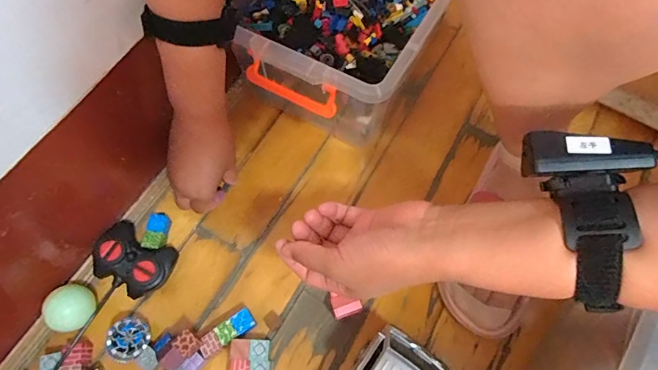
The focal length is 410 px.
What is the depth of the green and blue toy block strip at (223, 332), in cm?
44.8
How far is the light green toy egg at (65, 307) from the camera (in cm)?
45.1
